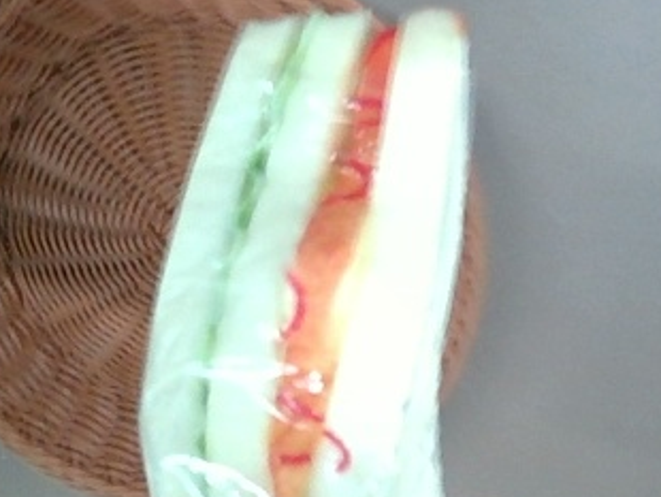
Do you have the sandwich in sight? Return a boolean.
True
